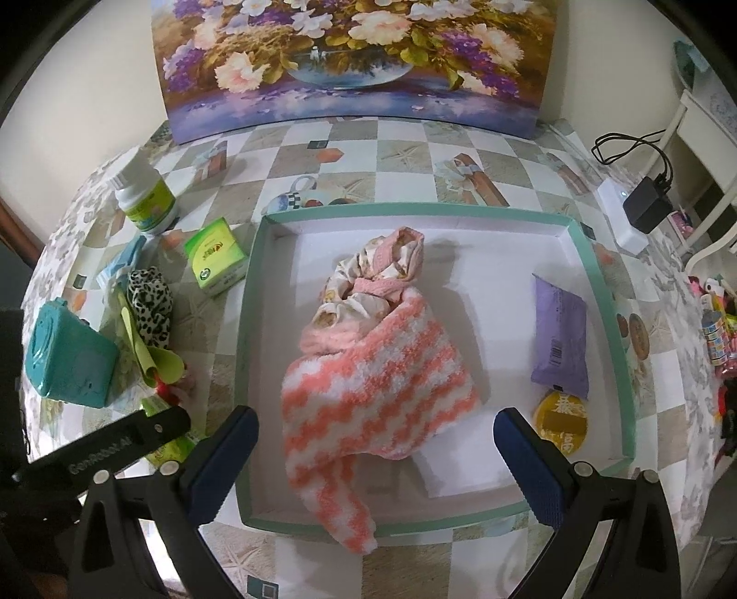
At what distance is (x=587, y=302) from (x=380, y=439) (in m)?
0.227

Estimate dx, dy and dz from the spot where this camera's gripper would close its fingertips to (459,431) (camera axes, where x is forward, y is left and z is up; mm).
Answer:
(49, -58, -37)

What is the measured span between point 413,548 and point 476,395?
0.117 meters

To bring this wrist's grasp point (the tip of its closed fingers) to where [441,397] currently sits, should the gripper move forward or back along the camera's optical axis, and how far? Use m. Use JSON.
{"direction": "forward", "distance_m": 0.033}

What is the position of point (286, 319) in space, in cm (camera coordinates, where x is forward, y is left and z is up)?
(20.9, 6.6, 0.4)

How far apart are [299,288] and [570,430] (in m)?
0.236

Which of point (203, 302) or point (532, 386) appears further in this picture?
point (203, 302)

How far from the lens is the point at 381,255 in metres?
0.175

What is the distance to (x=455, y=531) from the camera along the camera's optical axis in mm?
152

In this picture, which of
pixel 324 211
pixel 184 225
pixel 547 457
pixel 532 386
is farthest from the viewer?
pixel 184 225

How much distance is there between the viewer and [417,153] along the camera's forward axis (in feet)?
0.936

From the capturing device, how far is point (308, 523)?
0.473ft

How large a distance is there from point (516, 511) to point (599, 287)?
0.201 m

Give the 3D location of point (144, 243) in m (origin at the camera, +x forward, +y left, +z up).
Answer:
(0.237, 0.264, 0.093)

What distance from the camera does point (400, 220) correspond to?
231mm

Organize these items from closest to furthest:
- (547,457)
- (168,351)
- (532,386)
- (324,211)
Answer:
(547,457) < (168,351) < (532,386) < (324,211)

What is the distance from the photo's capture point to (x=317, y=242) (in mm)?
234

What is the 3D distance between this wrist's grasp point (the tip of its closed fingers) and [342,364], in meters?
0.024

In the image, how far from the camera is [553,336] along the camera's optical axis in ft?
0.587

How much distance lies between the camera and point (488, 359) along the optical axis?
7.72 inches

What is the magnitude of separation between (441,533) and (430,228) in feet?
0.802

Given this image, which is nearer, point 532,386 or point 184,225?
point 532,386

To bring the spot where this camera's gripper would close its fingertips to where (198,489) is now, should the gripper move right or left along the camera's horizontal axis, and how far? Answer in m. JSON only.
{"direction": "left", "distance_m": 0.050}

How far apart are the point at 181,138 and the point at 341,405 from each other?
51.5 cm

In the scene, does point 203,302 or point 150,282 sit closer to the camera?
point 150,282

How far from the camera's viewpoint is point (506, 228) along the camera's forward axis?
236 mm

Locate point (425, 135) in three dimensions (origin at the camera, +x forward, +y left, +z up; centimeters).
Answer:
(30.4, -6.8, 24.5)
